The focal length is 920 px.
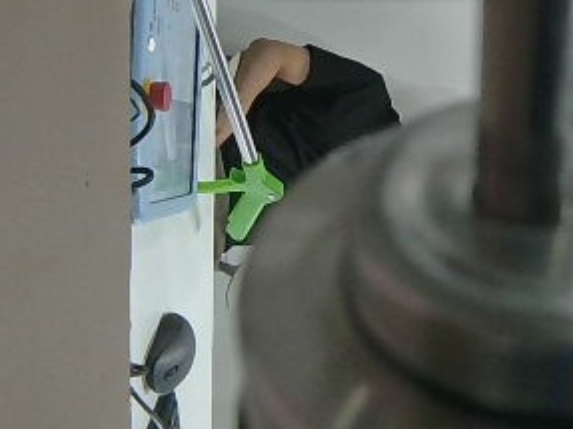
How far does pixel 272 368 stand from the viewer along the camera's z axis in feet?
0.41

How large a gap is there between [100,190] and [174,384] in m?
0.57

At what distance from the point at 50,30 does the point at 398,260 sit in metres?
0.41

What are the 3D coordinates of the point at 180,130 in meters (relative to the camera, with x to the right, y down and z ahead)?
(-0.117, -0.094, 1.048)

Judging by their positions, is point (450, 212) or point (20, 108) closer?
point (450, 212)

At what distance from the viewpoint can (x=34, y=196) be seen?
1.637 ft

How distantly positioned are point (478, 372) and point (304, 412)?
22mm

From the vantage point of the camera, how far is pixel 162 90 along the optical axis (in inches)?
35.58

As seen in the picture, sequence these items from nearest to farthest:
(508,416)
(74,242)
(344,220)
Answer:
1. (508,416)
2. (344,220)
3. (74,242)

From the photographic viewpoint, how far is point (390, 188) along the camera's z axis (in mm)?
133

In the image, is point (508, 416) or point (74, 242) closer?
point (508, 416)

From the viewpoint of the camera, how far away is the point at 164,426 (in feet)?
3.75

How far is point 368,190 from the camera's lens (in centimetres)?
13.6

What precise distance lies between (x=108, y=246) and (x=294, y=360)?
0.51 meters

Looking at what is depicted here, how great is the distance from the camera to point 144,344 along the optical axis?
1084 mm

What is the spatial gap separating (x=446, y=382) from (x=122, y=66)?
53.1 cm

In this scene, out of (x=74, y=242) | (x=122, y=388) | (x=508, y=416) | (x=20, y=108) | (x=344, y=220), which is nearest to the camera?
(x=508, y=416)

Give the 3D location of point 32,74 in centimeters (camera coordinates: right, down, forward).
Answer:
(-12.7, -7.1, 48.4)

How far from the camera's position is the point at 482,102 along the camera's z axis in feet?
0.40

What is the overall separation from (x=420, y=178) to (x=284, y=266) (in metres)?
0.02

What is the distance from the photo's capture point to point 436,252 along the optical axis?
0.12 metres

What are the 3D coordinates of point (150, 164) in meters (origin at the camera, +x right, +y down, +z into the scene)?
(-0.133, -0.051, 0.942)
